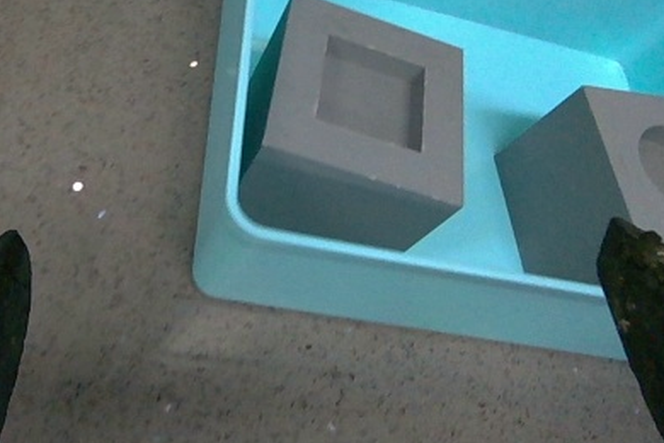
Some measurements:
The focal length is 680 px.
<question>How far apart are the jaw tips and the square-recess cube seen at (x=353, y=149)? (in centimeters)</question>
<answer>18.2</answer>
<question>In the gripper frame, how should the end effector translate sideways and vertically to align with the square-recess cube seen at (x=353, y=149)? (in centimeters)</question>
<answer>3.6 to the right and 8.1 down</answer>
